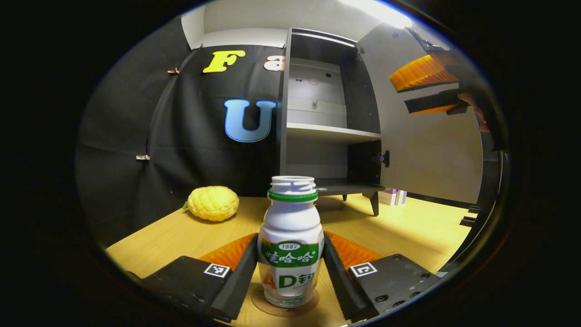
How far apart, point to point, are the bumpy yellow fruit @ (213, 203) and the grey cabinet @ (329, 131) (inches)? 17 in
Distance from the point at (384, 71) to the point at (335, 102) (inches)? 15 in
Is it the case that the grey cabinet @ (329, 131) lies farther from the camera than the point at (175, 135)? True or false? False
